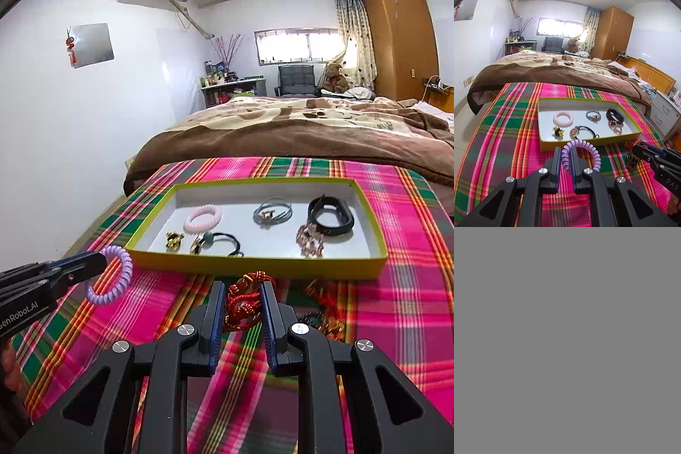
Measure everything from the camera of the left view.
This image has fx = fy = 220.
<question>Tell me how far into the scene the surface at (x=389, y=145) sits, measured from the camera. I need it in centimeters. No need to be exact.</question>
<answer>approx. 56 centimeters</answer>
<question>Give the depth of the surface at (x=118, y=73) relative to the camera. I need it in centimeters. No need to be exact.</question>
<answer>approx. 124 centimeters</answer>
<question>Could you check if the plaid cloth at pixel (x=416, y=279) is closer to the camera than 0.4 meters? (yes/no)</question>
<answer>yes</answer>
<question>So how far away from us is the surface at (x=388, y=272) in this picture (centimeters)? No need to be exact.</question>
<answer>approx. 17 centimeters</answer>
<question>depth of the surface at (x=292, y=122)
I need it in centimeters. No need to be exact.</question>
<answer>approx. 80 centimeters</answer>
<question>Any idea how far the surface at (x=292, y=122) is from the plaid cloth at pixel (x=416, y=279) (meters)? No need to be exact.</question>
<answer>approx. 0.82 meters</answer>
